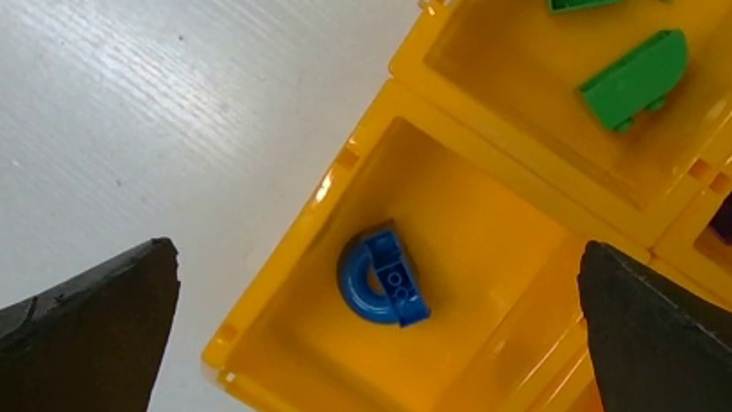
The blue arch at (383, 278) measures 4 cm across.
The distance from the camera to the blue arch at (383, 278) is 34 cm.
